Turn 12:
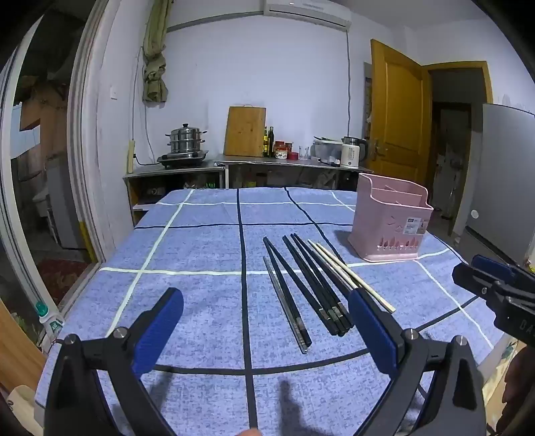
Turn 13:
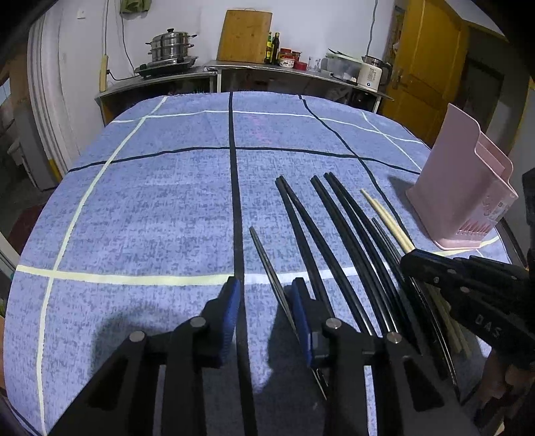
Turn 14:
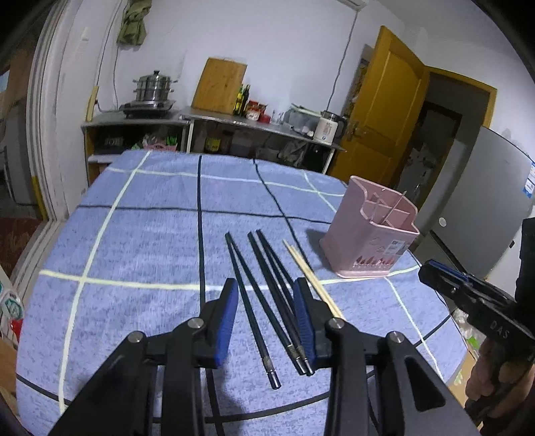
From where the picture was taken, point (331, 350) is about 6 cm away.
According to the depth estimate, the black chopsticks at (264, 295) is 25 cm from the camera.
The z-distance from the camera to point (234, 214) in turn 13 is 16 cm.
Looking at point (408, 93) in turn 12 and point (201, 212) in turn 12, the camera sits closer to point (201, 212) in turn 12.
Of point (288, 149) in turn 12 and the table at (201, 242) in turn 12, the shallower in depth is the table at (201, 242) in turn 12.
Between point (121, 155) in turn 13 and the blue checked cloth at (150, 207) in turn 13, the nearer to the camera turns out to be the blue checked cloth at (150, 207) in turn 13.
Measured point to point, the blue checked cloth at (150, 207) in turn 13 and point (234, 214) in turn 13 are 7 cm apart.
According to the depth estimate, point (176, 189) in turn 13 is 17 cm from the camera.
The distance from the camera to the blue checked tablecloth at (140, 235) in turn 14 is 27 cm.
